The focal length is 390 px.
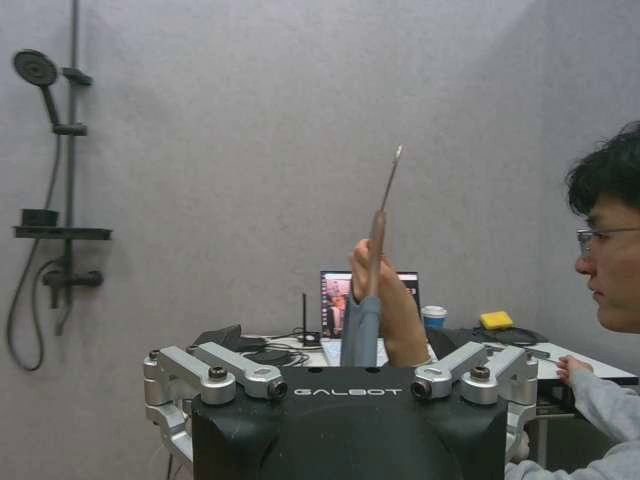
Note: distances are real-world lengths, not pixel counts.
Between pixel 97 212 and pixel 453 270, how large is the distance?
1.42 m

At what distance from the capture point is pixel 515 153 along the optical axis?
164.4 centimetres

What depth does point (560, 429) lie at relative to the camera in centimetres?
146.4

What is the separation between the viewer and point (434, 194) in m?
1.60

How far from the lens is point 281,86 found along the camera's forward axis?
1529 mm

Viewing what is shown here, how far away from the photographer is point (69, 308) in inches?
54.76

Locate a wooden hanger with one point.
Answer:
[377,232]

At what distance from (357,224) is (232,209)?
19.48 inches

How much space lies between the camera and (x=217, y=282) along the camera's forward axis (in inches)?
59.40

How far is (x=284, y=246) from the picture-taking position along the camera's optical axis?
153.7 centimetres

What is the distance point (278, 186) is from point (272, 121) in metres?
0.26

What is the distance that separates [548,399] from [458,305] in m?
0.51

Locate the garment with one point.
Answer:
(360, 335)

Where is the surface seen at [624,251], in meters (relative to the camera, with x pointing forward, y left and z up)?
(0.454, -0.359, -0.011)

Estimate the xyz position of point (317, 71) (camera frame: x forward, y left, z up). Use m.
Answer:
(1.544, -0.003, 0.677)

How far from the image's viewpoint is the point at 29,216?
4.312ft
